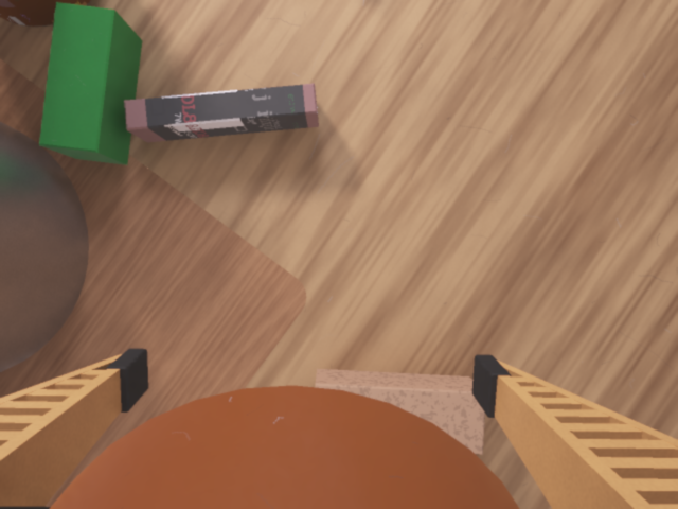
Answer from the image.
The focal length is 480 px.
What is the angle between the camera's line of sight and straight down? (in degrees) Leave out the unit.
1
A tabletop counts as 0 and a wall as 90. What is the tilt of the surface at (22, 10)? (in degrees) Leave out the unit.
90
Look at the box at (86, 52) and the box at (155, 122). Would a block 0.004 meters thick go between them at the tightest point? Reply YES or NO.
YES
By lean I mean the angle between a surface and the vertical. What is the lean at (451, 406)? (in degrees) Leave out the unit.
90
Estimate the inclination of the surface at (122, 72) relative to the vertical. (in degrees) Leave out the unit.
0
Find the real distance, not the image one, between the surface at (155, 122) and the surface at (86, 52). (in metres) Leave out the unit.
0.041
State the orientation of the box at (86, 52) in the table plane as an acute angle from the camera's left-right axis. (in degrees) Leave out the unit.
83
